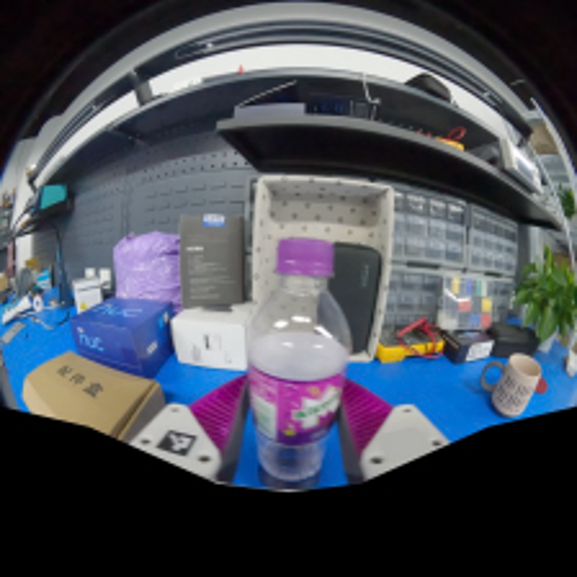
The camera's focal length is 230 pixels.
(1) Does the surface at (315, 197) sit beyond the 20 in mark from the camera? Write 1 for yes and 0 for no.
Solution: 0
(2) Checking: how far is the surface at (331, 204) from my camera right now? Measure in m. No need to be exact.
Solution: Roughly 0.44 m from the viewpoint.
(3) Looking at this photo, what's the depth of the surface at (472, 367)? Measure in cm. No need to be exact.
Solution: Somewhere near 35 cm.
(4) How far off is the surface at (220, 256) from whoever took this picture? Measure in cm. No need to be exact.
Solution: Its depth is about 44 cm.
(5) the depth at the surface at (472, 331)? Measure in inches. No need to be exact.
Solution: Its depth is about 16 in.
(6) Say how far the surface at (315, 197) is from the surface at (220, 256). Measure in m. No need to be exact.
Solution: Roughly 0.23 m in a straight line.
